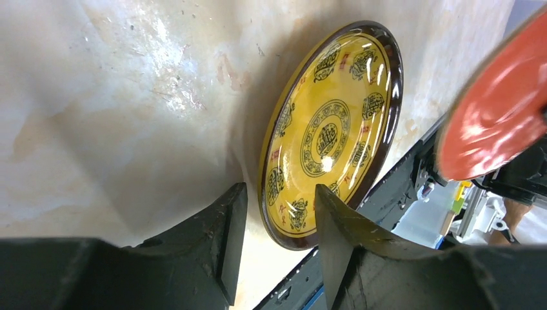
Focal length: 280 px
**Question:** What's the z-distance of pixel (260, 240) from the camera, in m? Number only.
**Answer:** 0.186

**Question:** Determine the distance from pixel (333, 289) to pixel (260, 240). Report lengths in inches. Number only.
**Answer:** 4.0

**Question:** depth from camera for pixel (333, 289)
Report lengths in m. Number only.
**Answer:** 0.089

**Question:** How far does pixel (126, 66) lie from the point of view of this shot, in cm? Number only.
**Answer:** 9.3

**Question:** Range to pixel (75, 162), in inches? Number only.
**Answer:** 3.6

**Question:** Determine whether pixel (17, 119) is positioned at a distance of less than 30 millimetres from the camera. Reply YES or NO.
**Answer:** NO

